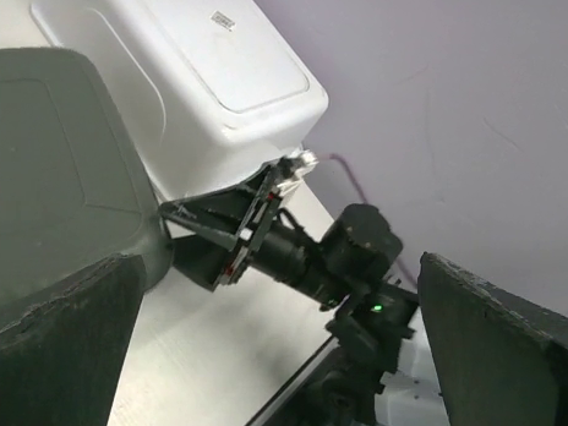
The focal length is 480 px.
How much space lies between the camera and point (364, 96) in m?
0.770

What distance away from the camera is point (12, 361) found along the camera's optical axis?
0.266ft

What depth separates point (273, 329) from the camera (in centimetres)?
67.2

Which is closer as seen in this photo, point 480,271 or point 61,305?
point 61,305

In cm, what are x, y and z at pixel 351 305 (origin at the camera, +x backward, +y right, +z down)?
(-45.7, 6.4, 8.7)

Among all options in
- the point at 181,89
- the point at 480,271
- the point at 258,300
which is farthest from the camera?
the point at 480,271

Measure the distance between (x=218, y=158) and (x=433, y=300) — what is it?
51.4cm

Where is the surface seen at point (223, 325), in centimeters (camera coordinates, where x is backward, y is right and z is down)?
(-63.2, -8.0, 14.7)

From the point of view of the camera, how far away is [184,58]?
623mm

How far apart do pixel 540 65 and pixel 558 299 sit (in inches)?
13.42

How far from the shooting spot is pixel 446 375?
12.5cm

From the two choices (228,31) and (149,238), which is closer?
(149,238)

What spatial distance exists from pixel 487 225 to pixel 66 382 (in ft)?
2.381

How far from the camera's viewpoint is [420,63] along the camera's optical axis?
69.9 centimetres

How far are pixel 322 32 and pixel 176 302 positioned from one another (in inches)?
18.82

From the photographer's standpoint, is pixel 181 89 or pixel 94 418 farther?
pixel 181 89

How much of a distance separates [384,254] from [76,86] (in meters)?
0.360

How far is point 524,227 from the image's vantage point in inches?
27.65

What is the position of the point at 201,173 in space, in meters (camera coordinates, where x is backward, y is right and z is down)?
(-0.644, -0.111, -0.054)

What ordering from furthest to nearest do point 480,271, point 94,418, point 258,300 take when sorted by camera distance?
point 480,271
point 258,300
point 94,418

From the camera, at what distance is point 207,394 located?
57.6cm

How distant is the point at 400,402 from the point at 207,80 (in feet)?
1.474

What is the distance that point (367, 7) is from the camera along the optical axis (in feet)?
2.336
